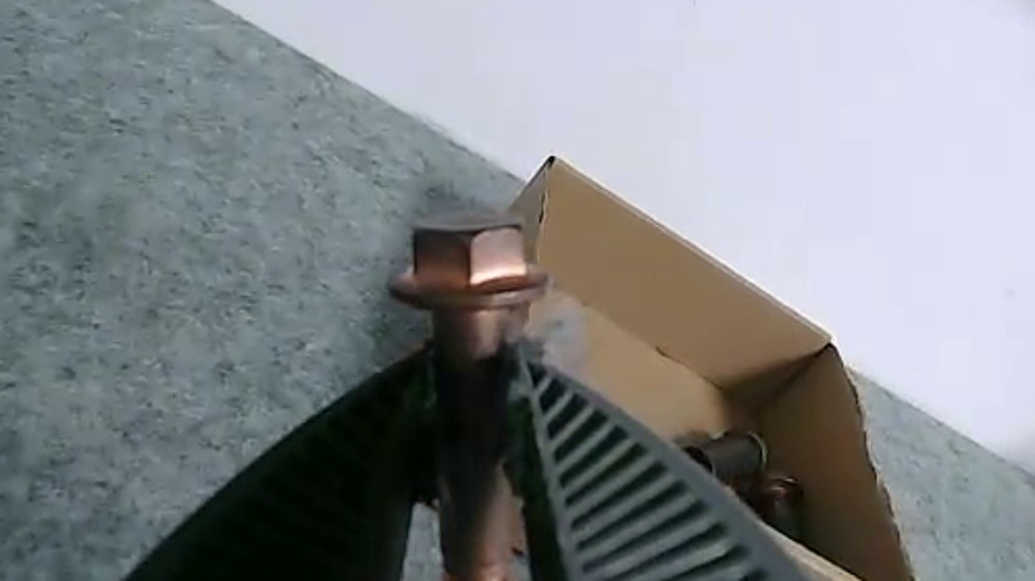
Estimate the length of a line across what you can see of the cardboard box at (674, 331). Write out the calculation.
Actual span ≈ 18.1 cm
Endpoints: (519, 196), (897, 526)
Apparent span = sqrt((897 - 519)^2 + (526 - 196)^2) = 502 px
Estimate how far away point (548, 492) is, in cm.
10.0
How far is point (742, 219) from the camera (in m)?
0.478
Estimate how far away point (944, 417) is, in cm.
54.5
